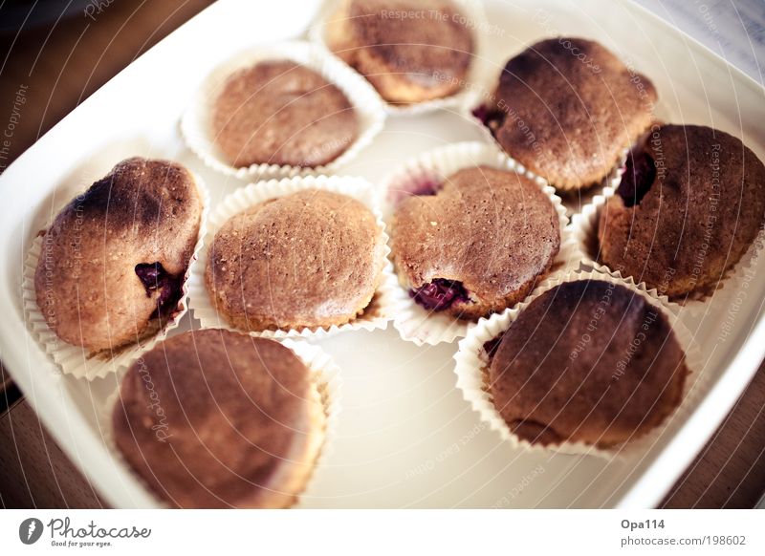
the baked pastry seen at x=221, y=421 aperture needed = 6.0 centimetres
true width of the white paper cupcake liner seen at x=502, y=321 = 7.4 centimetres
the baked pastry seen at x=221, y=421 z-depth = 22.8 centimetres
